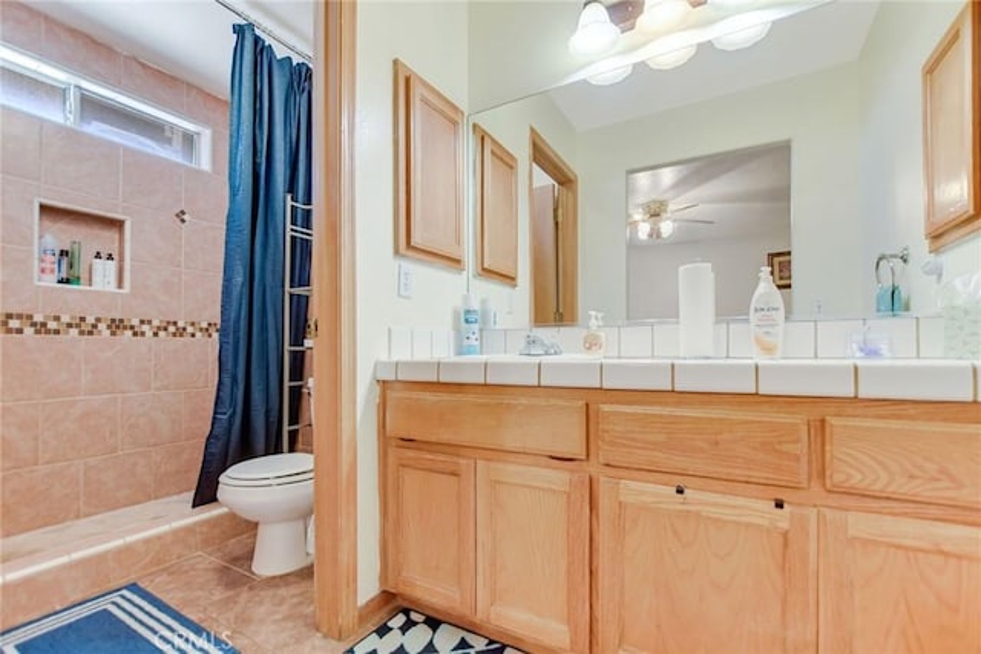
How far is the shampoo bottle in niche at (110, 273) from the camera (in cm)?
221.1
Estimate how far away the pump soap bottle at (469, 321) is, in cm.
169.3
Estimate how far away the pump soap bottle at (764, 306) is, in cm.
122.8
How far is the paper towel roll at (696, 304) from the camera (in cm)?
133.7
